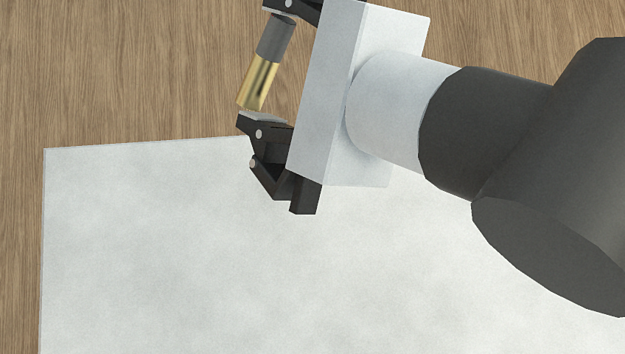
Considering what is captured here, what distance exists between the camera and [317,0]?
479mm

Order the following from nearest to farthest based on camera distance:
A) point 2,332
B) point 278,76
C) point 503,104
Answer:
point 503,104, point 2,332, point 278,76

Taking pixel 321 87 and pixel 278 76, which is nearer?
pixel 321 87

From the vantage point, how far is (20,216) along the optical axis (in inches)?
55.98

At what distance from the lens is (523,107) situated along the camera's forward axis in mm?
367

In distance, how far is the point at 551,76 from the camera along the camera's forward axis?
1483 millimetres

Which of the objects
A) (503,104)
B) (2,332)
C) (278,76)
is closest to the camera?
(503,104)

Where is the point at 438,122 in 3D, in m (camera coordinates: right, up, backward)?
(0.050, 0.021, -0.387)

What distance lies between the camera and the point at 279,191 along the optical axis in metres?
0.475

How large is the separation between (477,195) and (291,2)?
0.159m

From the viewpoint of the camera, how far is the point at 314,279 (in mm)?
548

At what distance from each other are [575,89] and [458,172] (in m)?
0.058

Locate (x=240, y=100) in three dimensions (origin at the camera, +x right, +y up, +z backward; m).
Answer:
(-0.037, 0.039, -0.504)

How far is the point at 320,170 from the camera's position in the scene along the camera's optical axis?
43.9 centimetres

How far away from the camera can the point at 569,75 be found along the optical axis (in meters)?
0.361

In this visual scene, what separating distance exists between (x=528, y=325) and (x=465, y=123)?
198 millimetres

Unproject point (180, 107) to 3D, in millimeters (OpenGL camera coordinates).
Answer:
(-198, 105, -1475)

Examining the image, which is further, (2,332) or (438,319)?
(2,332)

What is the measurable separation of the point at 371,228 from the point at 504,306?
0.085 meters

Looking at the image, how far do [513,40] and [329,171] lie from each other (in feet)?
3.695

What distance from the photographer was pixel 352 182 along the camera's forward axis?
450mm

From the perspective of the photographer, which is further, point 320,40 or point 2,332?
point 2,332

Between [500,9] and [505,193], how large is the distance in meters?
1.233
